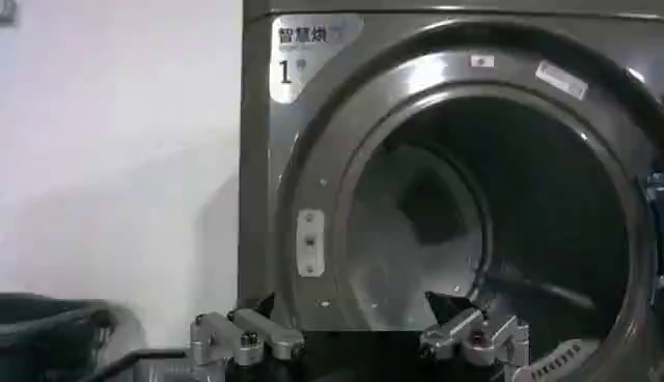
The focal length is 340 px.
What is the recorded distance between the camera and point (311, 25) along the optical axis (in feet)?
0.556

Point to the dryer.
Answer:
(312, 157)
